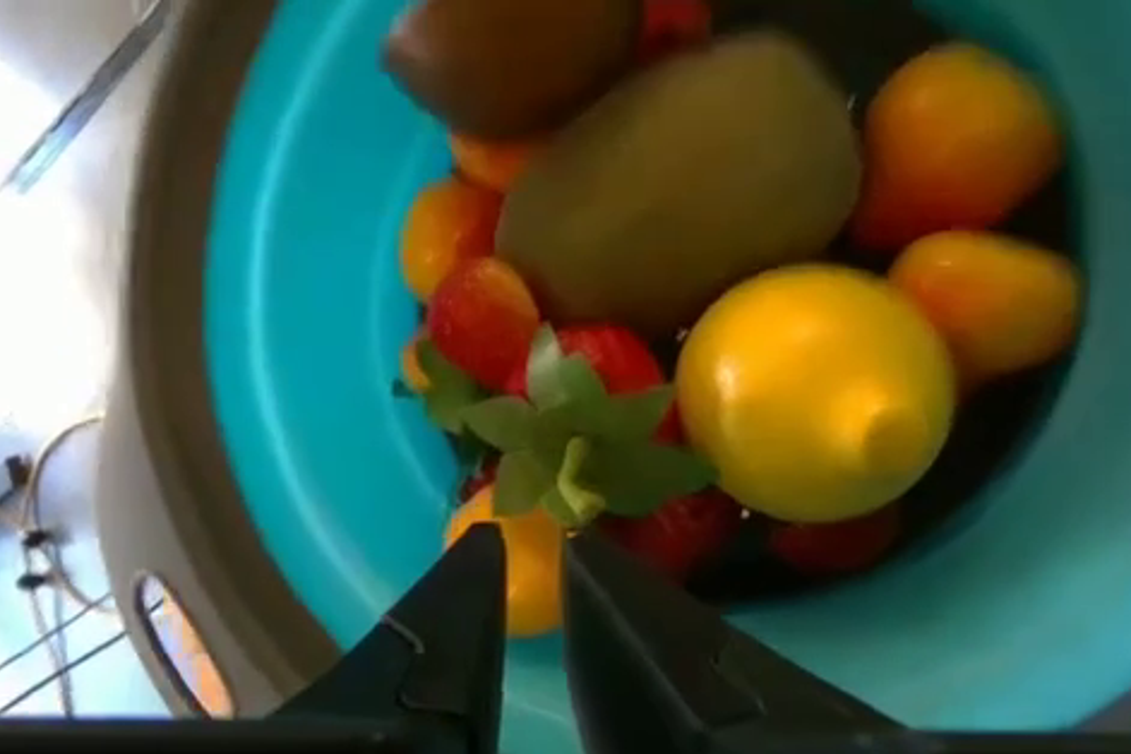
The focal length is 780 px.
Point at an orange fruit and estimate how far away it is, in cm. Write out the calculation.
Pixel: (961, 130)
Endpoints: (927, 51), (967, 227)
Size in the image = sqrt((967 - 927)^2 + (227 - 51)^2) = 180 px
Actual size: about 3.2 cm
Depth = focal length * actual size / size in the image = 780 * 3.2 / 180 = 13.9 cm
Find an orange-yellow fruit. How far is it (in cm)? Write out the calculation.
Pixel: (992, 286)
Endpoints: (954, 230), (1043, 361)
Size in the image = sqrt((1043 - 954)^2 + (361 - 230)^2) = 158 px
Actual size: about 2.7 cm
Depth = focal length * actual size / size in the image = 780 * 2.7 / 158 = 13.3 cm
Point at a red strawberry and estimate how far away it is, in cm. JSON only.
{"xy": [832, 548], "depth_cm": 14.4}
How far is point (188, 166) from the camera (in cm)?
15.9
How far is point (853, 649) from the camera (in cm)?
13.0
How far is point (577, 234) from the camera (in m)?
0.141
